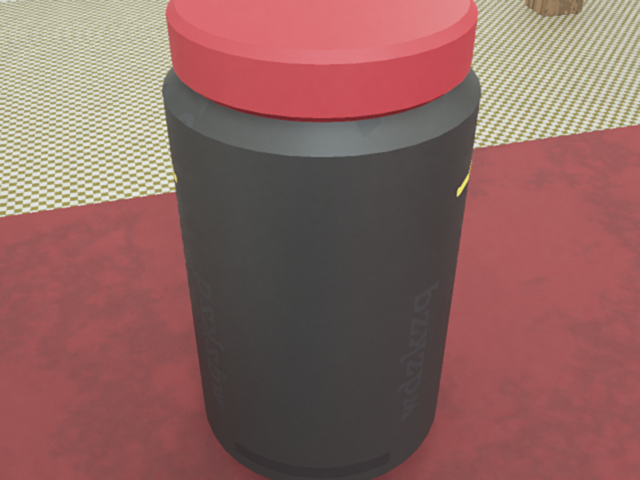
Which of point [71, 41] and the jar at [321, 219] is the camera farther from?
point [71, 41]
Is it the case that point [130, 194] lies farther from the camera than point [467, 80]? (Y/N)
Y
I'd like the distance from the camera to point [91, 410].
23.8 centimeters
